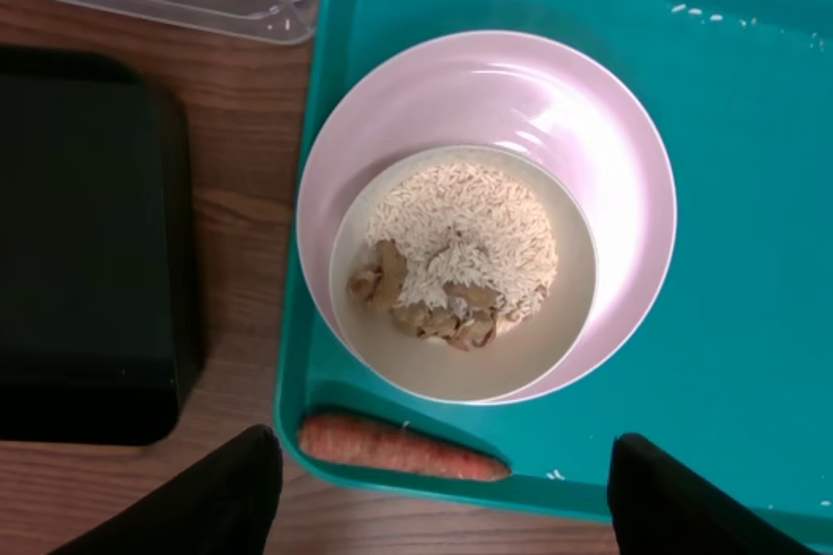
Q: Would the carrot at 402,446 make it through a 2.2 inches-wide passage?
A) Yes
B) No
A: A)
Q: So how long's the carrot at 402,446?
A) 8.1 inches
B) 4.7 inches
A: B)
